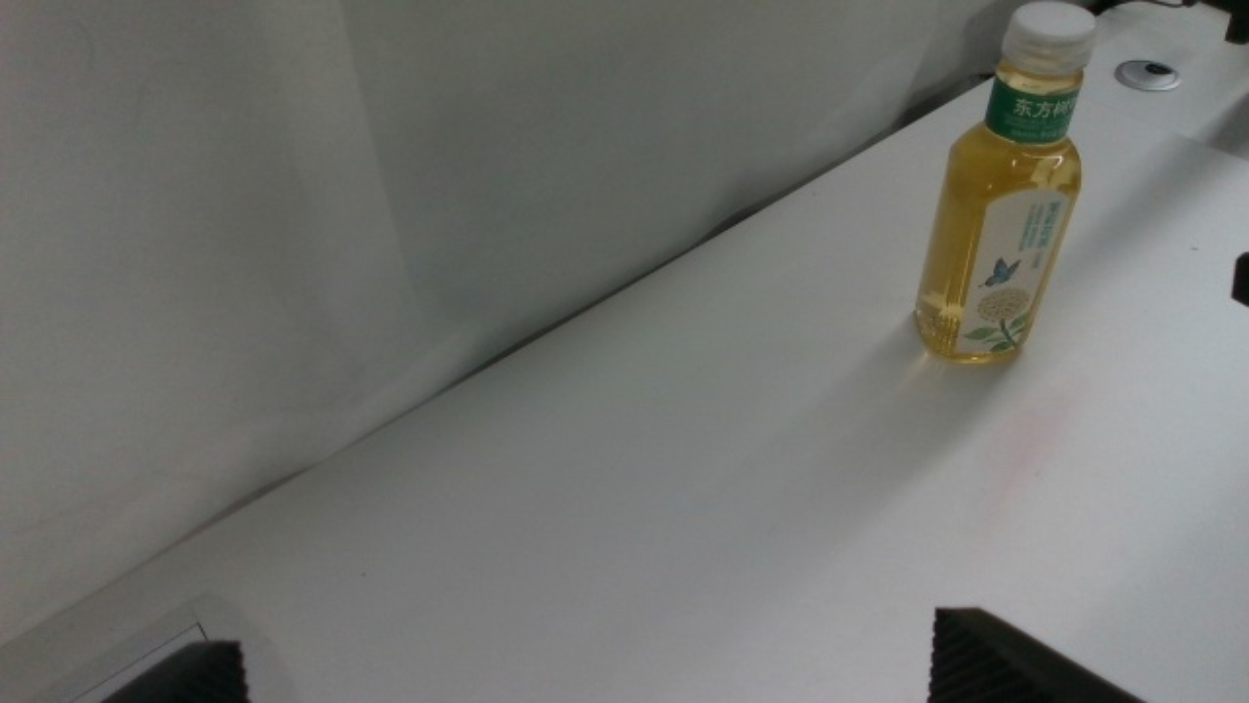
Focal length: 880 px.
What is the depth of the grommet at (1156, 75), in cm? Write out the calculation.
True size ≈ 5.0 cm
Edges: (1115, 75), (1179, 75)
Apparent size = 1179 − 1115 = 64 px
Depth = focal length × true size ÷ apparent size = 880 × 5.0 ÷ 64 = 68.8 cm
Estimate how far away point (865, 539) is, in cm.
43.2
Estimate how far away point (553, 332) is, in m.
0.55
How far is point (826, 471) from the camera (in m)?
0.46
